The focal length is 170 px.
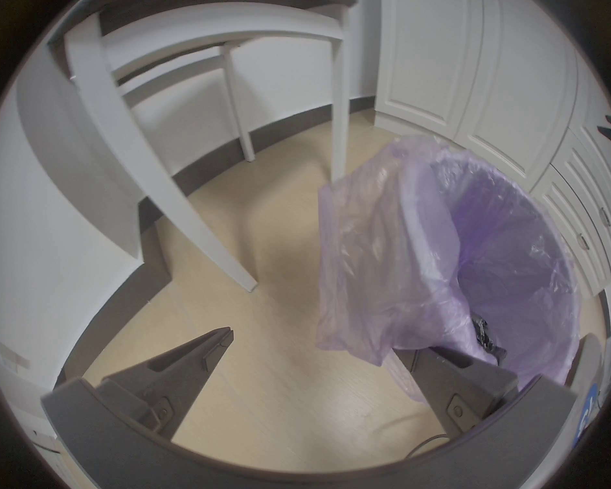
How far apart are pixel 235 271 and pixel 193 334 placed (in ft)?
0.583

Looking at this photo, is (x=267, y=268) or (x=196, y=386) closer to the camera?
(x=196, y=386)

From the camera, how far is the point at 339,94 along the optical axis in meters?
0.240

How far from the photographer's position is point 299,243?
1.205ft

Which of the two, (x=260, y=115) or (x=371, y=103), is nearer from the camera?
(x=260, y=115)

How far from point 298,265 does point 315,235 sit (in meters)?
0.081

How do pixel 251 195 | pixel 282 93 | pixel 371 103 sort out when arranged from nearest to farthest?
pixel 251 195 < pixel 282 93 < pixel 371 103

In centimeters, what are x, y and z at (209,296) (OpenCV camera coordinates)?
(-19.9, 10.8, 31.1)

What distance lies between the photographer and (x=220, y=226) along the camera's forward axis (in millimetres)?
414

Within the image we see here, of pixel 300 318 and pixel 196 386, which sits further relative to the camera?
pixel 300 318

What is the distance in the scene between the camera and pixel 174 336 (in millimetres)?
264

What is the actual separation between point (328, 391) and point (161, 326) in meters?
0.364

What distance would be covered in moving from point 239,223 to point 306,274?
0.222 metres

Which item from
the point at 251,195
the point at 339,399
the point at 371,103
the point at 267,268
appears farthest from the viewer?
the point at 371,103

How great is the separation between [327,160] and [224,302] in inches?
20.91

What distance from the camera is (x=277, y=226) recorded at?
39.8cm

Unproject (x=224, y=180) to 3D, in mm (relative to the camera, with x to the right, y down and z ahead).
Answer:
(-282, -224, 528)

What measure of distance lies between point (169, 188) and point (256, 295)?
0.797 ft

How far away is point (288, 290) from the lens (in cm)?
31.0

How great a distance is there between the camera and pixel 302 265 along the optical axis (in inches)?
13.30

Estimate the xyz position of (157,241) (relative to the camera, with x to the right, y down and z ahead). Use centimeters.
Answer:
(-43.4, -0.9, 39.2)

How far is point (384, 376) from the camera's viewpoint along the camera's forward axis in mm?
214

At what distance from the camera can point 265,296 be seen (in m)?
0.306
